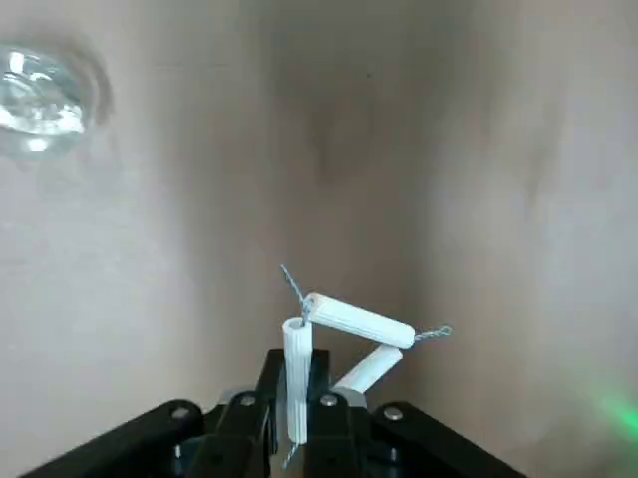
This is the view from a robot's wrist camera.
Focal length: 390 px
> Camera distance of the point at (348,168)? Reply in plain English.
I'd say 0.398 m.
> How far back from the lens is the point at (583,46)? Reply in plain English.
Approximately 0.435 m.
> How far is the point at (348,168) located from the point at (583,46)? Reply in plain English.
Straight line: 0.309 m.
